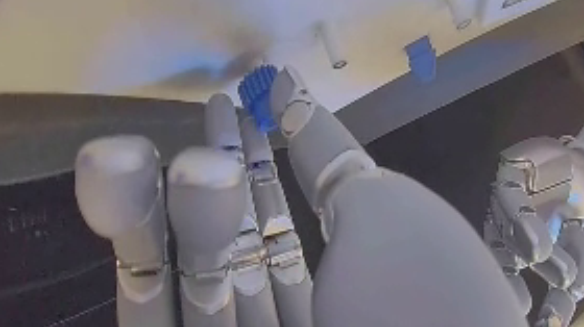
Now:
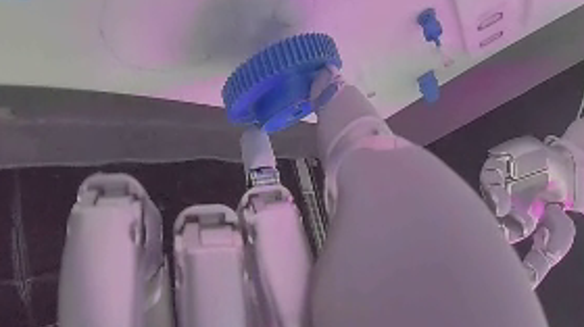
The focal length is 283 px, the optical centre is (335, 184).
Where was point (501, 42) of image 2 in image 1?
[525, 6]
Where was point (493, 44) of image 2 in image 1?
[516, 7]
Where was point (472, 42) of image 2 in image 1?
out of view
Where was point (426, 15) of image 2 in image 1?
out of view
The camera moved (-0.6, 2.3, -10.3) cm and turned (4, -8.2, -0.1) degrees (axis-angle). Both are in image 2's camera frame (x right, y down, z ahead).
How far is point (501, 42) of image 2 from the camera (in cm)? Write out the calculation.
In image 1: (525, 6)
Lens distortion: too large to triangulate
Estimated depth ~ 27.0 cm
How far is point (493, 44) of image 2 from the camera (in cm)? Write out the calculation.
In image 1: (516, 7)
Lens distortion: too large to triangulate
Estimated depth ~ 26.8 cm
